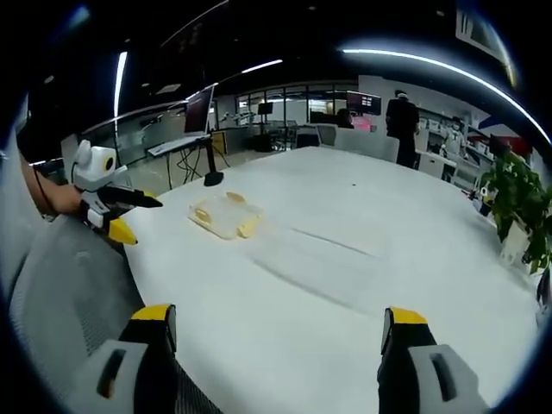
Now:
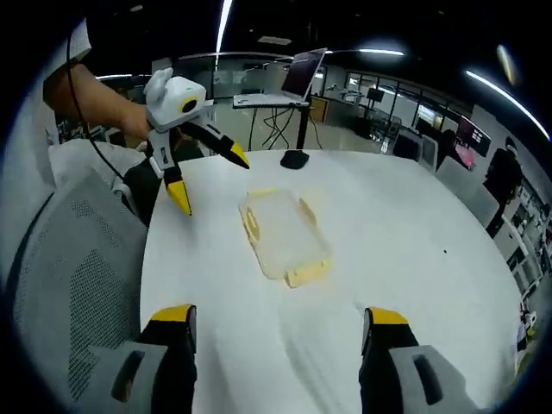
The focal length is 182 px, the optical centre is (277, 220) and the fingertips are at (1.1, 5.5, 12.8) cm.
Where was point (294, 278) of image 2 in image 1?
[244, 229]
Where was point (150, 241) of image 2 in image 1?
[131, 258]
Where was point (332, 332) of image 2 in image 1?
[286, 247]
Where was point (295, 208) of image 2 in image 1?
[225, 201]
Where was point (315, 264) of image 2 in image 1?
[253, 218]
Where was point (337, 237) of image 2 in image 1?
[263, 203]
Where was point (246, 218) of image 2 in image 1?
[196, 216]
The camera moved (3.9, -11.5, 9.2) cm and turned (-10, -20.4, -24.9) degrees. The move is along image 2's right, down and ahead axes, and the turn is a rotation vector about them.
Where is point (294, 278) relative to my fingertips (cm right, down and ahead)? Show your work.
In image 1: (244, 229)
Lens distortion: small
Corrected for the turn = (244, 229) rotated by (10, 20.4, 24.9) degrees = (314, 197)
Disparity in y = 197 - 278 = -81 px
Pixels from centre = 197 - 220 = -23 px
Depth = (focal length × move down - pixels from centre × move ahead) / disparity = (182 × (-11.5) - (-23) × 9.2) / (-81) = (-2093 - (-211.6)) / (-81) = -1881.4 / (-81) = 23.2 cm
Right of the camera ≈ 2.3 cm
Down from the camera ≈ 7.7 cm
Offset = (right, down, depth) - fingertips = (2.3, 7.7, 23.2) - (1.1, 5.5, 12.8) = (1.2, 2.2, 10.4) cm
Between the fingers? no
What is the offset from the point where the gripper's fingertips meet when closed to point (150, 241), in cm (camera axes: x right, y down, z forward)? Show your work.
In image 1: (131, 258)
Lens distortion: too large to triangulate
Estimated depth ≈ 24.7 cm
Right of the camera ≈ -21.0 cm
Down from the camera ≈ 3.6 cm
Offset = (right, down, depth) - fingertips = (-21.0, 3.6, 24.7) - (1.1, 5.5, 12.8) = (-22.1, -1.9, 11.9) cm
Between the fingers? no
